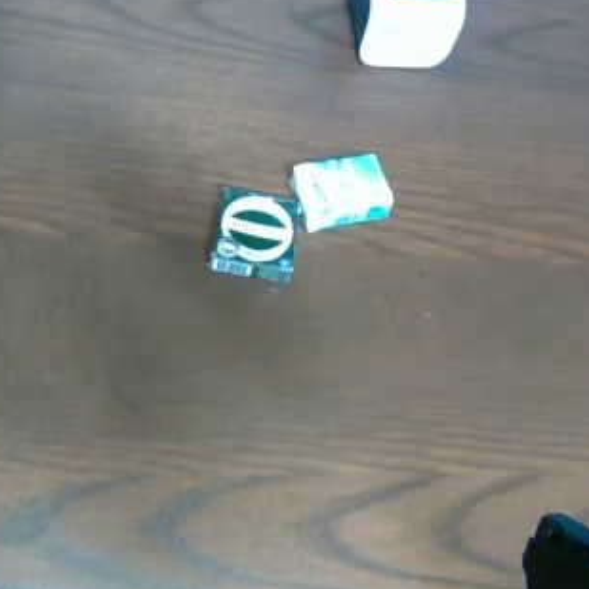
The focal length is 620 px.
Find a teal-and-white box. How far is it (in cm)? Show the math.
Location: (342, 189)
Opposite edges: (297, 199), (387, 183)
Apparent span = √((387 - 297)² + (199 - 183)²) = 91 px
Actual span ≈ 7.6 cm
Distance from the camera = focal length · actual span / apparent span = 620 · 7.6 / 91 = 51.8 cm
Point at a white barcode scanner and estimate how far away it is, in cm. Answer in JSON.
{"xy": [405, 18], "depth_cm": 53.7}
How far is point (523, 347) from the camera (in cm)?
50.2
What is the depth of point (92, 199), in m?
0.49
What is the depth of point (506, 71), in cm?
60.3
